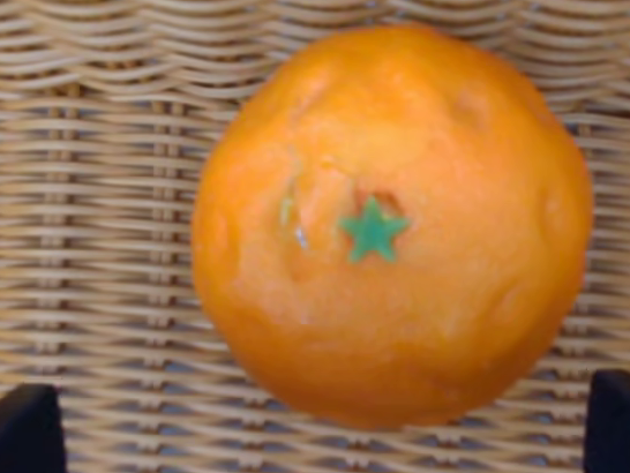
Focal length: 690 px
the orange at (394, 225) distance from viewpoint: 0.110 metres.
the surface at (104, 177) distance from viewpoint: 0.174 metres.
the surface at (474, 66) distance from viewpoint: 0.116 metres.
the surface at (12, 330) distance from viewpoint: 0.176 metres.
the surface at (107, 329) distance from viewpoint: 0.174 metres.
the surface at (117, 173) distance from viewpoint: 0.174 metres.
